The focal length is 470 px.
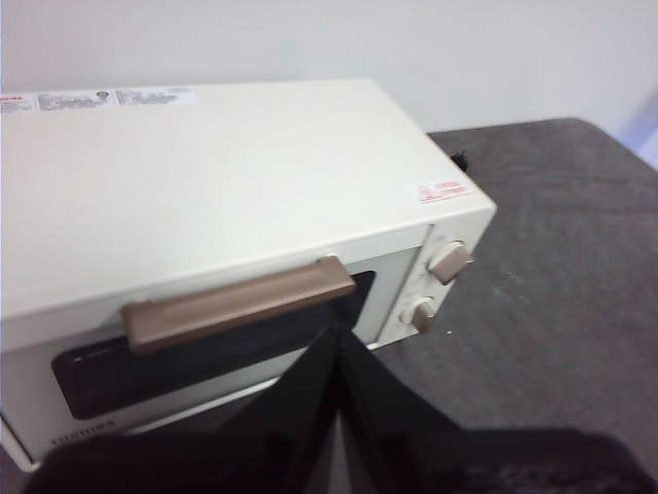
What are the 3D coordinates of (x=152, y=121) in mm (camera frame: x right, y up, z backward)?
(-140, 95, -356)

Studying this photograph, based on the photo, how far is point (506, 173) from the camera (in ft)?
2.640

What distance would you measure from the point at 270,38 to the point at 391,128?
0.271 meters

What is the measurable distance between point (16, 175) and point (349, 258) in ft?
0.705

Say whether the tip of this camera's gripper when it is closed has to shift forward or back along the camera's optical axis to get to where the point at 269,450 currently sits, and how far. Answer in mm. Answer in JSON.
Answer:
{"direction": "back", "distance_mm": 65}

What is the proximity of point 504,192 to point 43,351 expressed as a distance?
68.2 cm

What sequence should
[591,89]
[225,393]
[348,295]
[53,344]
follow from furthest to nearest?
[591,89], [225,393], [348,295], [53,344]

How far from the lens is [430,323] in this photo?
0.436 m

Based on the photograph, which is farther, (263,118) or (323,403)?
(263,118)

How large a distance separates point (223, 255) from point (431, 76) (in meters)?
0.603

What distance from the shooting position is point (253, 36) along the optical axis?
0.584 meters

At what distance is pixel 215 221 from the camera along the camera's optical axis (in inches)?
11.55

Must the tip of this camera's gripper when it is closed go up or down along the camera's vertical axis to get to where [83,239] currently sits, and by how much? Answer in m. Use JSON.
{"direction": "up", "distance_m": 0.034}

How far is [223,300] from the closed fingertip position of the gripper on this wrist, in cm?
16.0

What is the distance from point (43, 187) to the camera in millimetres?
286

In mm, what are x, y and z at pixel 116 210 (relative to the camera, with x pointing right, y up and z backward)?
(-133, 22, -284)

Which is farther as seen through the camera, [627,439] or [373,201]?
[627,439]

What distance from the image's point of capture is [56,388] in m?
0.284

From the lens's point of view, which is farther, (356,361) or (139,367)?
(139,367)

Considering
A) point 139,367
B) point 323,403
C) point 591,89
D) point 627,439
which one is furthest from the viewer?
point 591,89

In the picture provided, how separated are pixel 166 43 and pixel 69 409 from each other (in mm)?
417

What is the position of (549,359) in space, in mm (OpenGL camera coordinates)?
(243, -128, -536)

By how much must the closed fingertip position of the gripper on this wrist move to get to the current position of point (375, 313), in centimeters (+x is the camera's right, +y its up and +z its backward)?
(3.4, -2.9, -29.5)

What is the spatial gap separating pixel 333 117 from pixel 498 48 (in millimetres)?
501

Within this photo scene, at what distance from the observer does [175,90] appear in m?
0.394

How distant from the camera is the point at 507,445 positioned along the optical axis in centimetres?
5.5

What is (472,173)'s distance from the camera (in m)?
0.784
